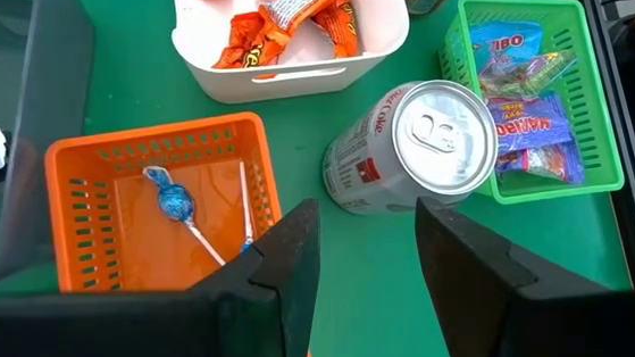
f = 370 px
If the image were flipped top to bottom before planning, on which side, right or left, would the green tray near (559,14) appear?
1: right 2: left
Answer: 1
Gust hitting the blue lollipop on its outward-facing side: would it move right or left in the photo?
1: left 2: right
Answer: 2
